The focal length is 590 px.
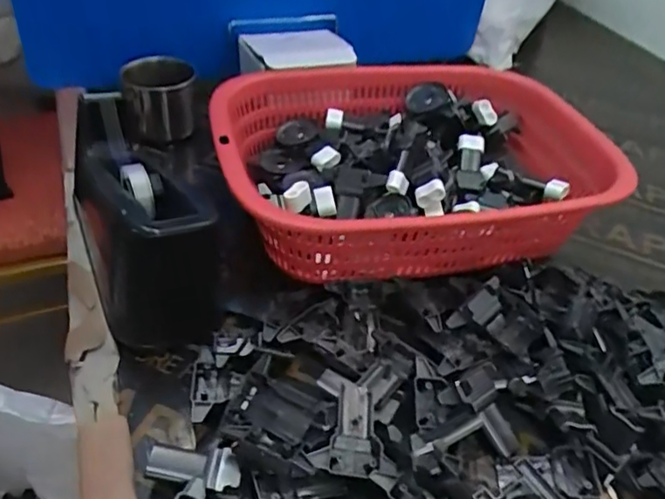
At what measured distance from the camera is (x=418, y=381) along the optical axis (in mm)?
394

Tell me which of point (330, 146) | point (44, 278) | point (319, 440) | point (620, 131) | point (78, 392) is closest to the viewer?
point (319, 440)

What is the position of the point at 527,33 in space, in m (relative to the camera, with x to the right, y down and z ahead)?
(0.284, -0.314, 0.864)

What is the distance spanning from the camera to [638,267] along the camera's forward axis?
0.555 m

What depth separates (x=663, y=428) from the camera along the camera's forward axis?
0.379 metres

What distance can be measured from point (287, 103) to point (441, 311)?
24.4cm

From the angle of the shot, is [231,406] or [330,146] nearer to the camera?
[231,406]

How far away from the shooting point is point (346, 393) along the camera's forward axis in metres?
0.384

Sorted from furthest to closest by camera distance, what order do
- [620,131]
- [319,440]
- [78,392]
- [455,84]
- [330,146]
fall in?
[620,131]
[455,84]
[330,146]
[78,392]
[319,440]

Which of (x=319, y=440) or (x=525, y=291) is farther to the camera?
(x=525, y=291)

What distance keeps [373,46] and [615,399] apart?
623mm

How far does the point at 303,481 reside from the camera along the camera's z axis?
352 millimetres

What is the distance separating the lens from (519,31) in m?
0.848

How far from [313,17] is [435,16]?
0.864ft

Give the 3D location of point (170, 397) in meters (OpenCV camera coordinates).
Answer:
(-0.110, 0.101, 0.404)

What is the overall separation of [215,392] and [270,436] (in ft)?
0.196

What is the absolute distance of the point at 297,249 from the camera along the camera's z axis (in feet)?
1.464

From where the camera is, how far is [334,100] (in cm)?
58.3

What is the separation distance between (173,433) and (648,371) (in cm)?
32.5

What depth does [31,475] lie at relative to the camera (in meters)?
0.662

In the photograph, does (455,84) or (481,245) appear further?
(455,84)

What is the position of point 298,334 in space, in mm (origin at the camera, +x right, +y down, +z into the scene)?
(-25, 62, 433)

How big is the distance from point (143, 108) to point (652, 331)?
21.71 inches
